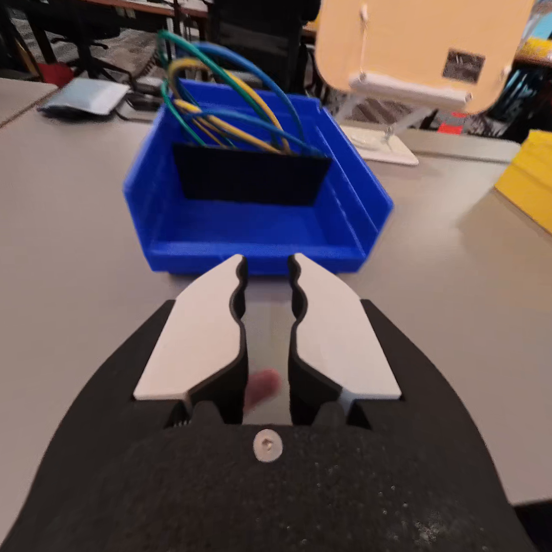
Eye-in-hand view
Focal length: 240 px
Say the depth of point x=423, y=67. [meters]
The camera is 0.411m from point x=423, y=67.
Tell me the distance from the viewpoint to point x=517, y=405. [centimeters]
The depth is 21.9cm.
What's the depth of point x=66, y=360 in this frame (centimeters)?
Depth: 18.6cm.
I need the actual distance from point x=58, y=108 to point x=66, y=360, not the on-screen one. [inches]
About 18.3in apart.
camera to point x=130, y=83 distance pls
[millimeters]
The depth is 2294mm.
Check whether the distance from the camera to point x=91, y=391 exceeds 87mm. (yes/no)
No
